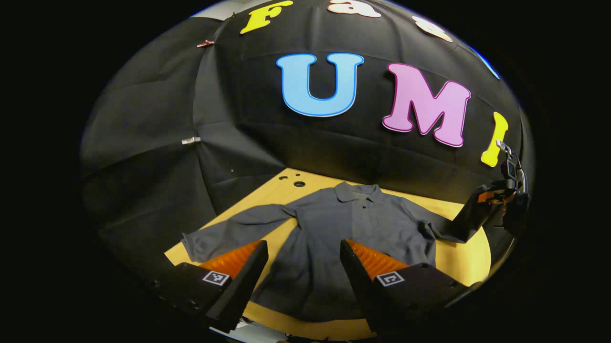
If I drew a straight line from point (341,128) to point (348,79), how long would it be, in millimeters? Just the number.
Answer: 222
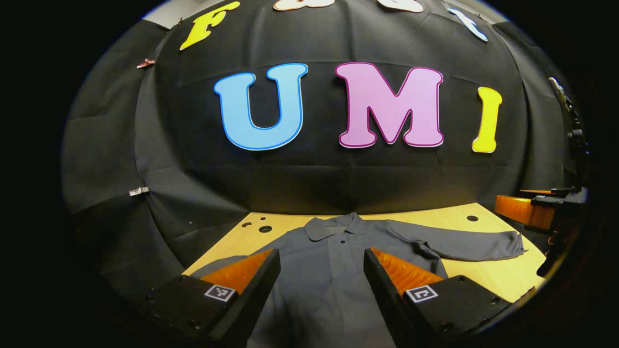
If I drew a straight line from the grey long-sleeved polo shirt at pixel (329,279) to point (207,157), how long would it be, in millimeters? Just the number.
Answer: 656
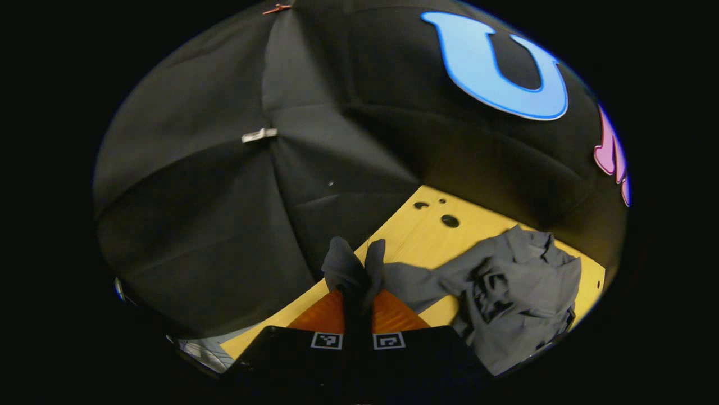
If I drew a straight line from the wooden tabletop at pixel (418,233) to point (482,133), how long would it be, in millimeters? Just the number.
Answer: 317
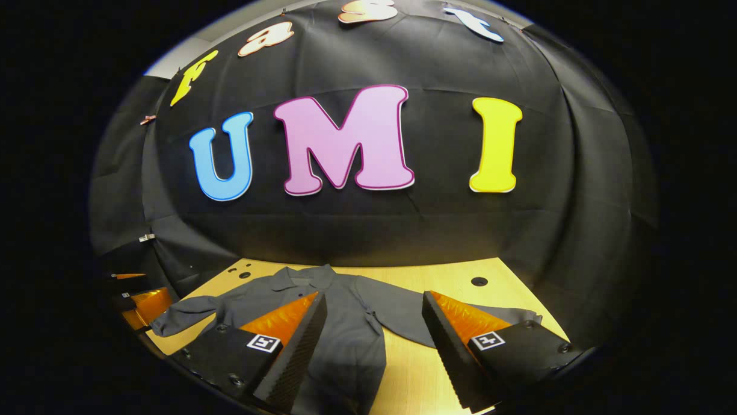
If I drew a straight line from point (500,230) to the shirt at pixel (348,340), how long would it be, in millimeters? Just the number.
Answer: 568
